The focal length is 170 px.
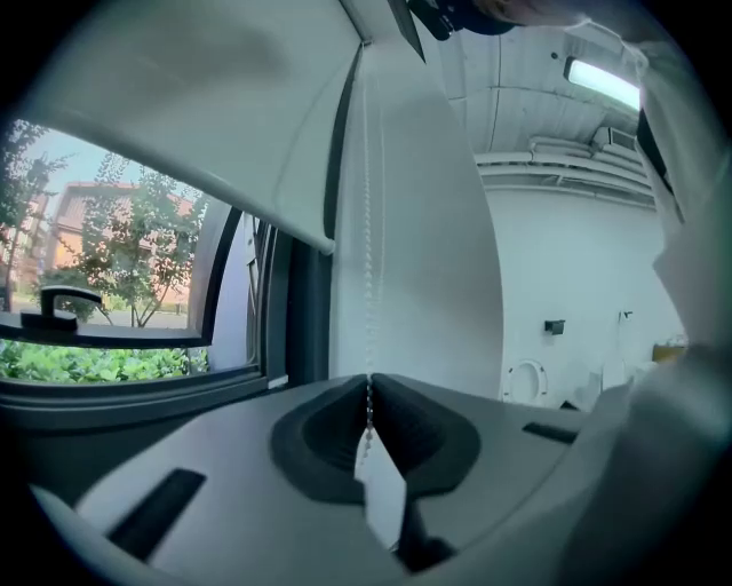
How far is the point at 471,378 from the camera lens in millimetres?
173

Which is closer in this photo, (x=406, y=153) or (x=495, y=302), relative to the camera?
(x=495, y=302)

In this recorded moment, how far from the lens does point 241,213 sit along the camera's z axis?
0.984 ft

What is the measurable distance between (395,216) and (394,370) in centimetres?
21.2

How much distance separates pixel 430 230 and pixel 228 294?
382mm

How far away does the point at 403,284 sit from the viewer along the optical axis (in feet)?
0.724

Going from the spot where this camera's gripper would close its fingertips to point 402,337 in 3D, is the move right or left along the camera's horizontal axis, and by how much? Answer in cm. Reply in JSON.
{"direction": "right", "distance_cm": 3.7}

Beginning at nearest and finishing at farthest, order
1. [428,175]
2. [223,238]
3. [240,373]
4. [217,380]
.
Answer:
1. [217,380]
2. [240,373]
3. [428,175]
4. [223,238]

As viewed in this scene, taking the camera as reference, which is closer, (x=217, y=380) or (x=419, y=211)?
(x=217, y=380)

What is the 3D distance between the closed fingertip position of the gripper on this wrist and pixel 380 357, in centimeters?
11.6

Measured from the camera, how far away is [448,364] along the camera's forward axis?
0.610ft

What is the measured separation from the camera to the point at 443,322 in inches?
7.68

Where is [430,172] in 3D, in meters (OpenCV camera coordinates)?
(0.096, -0.179, 0.220)

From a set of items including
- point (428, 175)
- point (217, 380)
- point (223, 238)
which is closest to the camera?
point (217, 380)

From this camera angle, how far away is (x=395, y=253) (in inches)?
9.05

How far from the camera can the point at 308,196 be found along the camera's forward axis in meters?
0.209

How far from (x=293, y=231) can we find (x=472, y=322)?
0.774ft

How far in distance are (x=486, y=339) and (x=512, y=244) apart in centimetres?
187.5

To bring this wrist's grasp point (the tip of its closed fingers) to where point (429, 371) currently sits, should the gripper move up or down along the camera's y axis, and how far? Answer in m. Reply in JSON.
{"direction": "down", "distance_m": 0.045}

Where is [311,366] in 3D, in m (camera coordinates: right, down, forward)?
(-0.074, 0.103, 0.217)

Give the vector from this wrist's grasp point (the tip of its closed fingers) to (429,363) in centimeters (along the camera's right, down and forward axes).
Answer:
(6.9, 3.5, 8.5)

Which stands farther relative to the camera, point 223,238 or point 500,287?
point 223,238

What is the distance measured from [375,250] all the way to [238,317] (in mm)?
276

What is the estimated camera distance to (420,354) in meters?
0.201

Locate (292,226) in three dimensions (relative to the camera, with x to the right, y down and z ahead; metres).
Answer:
(-0.085, -0.075, 0.181)

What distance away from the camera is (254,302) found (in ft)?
0.797

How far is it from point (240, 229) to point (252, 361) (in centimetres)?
26.0
